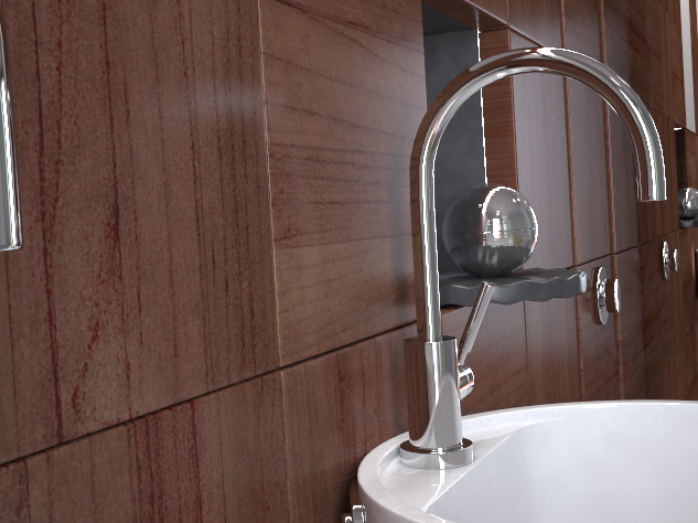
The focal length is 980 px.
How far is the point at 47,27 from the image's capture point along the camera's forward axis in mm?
449

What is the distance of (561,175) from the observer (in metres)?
1.44

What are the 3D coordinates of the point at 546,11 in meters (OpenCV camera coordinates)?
(0.28, -0.36, 1.39)

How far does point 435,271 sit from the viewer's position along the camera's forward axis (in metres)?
0.75

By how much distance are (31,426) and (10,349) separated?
0.04 m

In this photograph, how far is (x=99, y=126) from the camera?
48 cm

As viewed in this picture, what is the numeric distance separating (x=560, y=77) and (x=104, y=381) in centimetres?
113

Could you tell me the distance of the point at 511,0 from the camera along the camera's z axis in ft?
3.98

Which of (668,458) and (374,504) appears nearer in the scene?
(374,504)

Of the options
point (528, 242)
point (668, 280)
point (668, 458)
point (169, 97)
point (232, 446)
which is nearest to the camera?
point (169, 97)

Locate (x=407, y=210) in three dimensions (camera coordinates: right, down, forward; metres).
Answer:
(0.05, -0.05, 0.86)

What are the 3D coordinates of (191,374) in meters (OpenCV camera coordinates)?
(-0.09, 0.06, 0.55)

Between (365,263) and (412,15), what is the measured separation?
10.2 inches

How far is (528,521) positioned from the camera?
0.87 metres

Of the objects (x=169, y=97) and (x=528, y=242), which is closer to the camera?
(x=169, y=97)

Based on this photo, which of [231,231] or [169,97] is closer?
[169,97]

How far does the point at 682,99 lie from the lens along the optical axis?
200 centimetres

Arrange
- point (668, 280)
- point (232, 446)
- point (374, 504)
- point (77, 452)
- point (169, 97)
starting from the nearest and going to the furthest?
1. point (77, 452)
2. point (169, 97)
3. point (232, 446)
4. point (374, 504)
5. point (668, 280)

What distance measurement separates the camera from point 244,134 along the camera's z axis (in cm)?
61

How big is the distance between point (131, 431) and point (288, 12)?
0.32 metres

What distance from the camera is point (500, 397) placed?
1103mm

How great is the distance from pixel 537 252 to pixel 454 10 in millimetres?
358

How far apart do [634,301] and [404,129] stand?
1238 millimetres
